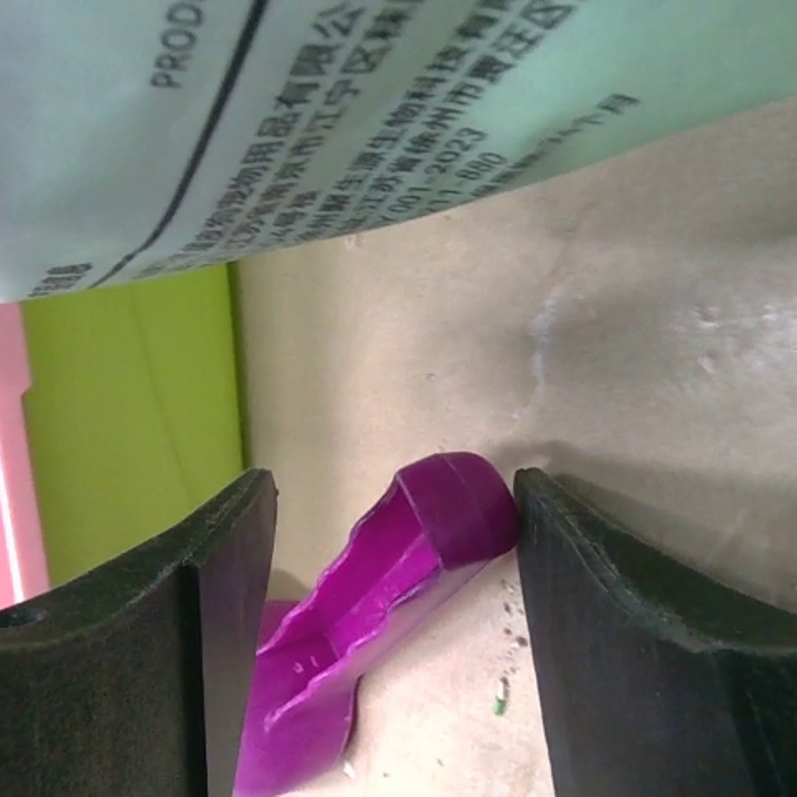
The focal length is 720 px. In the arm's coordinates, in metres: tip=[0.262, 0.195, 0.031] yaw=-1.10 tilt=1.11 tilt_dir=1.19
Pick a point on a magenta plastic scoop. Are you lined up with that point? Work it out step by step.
Magenta plastic scoop: pixel (434, 530)
Where the gripper would land if lowered vertically: (394, 484)
Gap right in the picture: about 0.018 m
Gap up in the picture: about -0.005 m
Picture right, in the arm's axes = (cos(yaw), sin(yaw)) = (cos(-1.10), sin(-1.10)) = (0.454, -0.891)
Picture up, in the arm's axes = (-sin(yaw), cos(yaw)) = (0.891, 0.454)
Move = gap right * picture right + gap up * picture up = 0.018 * (0.454, -0.891) + (-0.005) * (0.891, 0.454) = (0.004, -0.018) m
New position = tip + move = (0.262, 0.195) + (0.004, -0.018) = (0.266, 0.177) m
Length of the move = sqrt(0.004^2 + (-0.018)^2) = 0.018 m
Lined up (within 0.02 m)? 0.018 < 0.02, so yes
